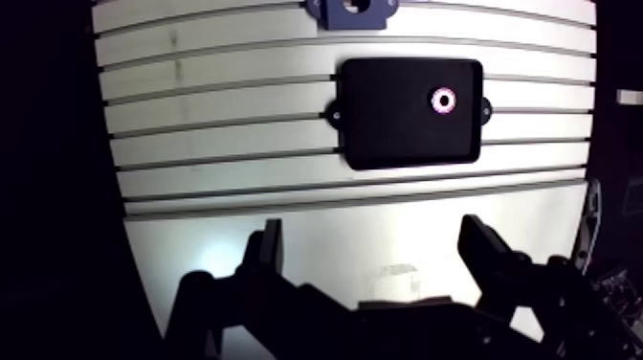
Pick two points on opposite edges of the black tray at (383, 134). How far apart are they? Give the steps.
Actual span: about 15.0 cm
Edge pixels: (407, 57), (407, 167)
Span in the image = 167 - 57 = 110 px
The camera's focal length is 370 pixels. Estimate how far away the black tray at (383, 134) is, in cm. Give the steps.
Distance from the camera = focal length * actual span / span in the image = 370 * 15.0 / 110 = 50.5 cm
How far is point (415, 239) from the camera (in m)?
0.549
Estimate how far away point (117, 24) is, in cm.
42.4
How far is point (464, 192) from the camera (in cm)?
53.0
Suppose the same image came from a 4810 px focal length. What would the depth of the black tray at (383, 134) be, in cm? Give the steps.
Distance from the camera = focal length * actual span / span in the image = 4810 * 15.0 / 110 = 655.9 cm
